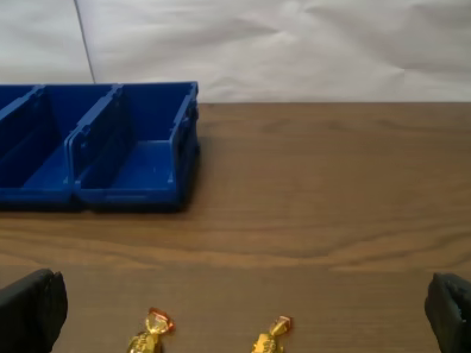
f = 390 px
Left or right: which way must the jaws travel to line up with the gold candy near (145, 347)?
left
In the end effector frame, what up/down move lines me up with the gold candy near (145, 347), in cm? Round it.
16 down
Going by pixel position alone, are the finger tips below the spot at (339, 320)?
no
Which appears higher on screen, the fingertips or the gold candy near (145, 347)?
the fingertips
